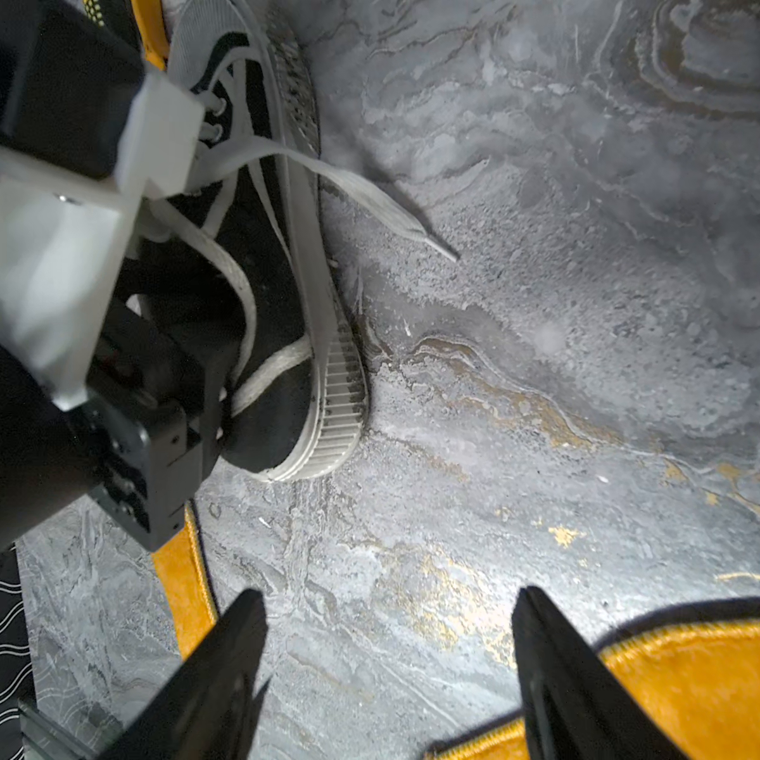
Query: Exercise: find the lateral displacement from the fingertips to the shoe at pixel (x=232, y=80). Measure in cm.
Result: Left: 8.4 cm
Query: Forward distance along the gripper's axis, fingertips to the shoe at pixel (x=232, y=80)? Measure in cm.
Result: ~19.3 cm
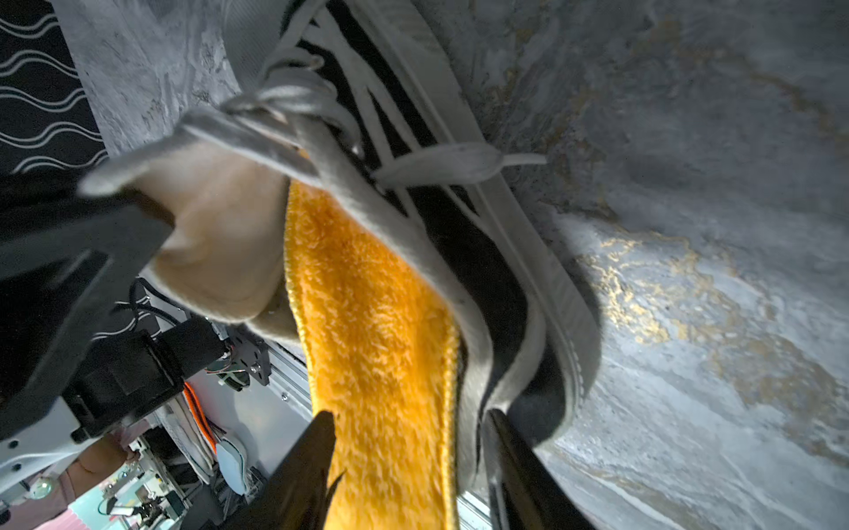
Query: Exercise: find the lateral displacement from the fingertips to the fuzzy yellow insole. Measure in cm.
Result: Left: 1.4 cm
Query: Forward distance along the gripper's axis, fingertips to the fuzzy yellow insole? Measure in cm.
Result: ~2.7 cm
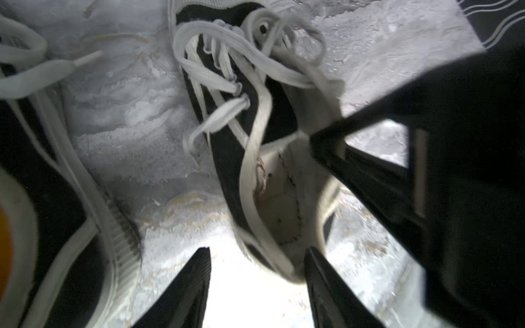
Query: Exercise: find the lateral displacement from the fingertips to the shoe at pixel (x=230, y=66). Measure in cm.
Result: Left: 1.8 cm
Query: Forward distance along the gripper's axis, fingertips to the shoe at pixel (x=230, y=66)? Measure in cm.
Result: ~6.7 cm
